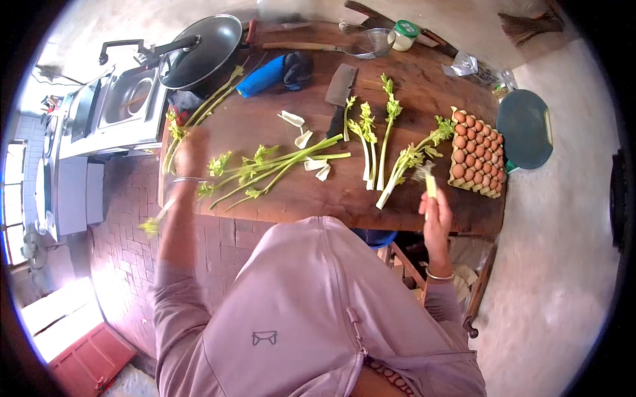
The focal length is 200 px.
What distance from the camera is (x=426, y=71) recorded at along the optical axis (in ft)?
1.929

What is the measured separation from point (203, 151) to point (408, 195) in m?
0.664

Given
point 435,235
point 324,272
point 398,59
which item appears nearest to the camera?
point 324,272

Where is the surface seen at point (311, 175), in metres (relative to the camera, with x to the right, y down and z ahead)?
(-0.013, -0.074, 0.581)

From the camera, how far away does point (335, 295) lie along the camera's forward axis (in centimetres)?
23.4

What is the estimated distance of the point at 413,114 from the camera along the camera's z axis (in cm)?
59.6

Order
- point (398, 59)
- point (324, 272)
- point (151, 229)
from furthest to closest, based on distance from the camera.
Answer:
1. point (398, 59)
2. point (151, 229)
3. point (324, 272)

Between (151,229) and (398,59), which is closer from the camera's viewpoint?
(151,229)

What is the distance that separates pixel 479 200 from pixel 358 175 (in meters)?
0.552

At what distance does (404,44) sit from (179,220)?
0.854m

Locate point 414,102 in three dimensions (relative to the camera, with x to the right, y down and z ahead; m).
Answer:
(0.341, -0.342, 0.583)

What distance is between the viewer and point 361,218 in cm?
59.4

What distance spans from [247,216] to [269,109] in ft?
1.093

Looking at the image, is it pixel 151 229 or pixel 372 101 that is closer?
pixel 151 229

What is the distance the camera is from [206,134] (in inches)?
22.21

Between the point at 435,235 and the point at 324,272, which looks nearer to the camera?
the point at 324,272

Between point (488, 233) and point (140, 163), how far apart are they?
2450mm

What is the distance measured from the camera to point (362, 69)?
1.922 ft

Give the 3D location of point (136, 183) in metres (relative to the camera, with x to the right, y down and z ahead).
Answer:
(-1.605, -0.159, 1.297)

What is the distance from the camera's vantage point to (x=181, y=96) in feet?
1.773

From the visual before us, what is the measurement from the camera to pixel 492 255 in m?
0.643

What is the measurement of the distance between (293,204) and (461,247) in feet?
2.254

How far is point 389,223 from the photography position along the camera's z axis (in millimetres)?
601
